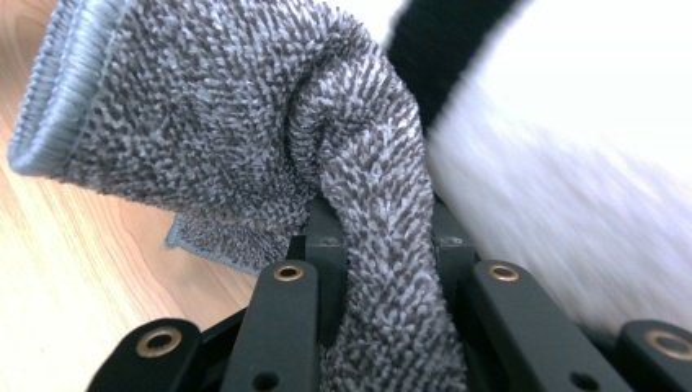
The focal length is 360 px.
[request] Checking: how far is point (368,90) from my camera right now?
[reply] About 8.5 cm
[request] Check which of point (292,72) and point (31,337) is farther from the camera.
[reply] Point (31,337)
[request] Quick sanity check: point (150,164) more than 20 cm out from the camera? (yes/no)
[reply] No
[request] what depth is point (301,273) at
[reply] About 7.2 cm
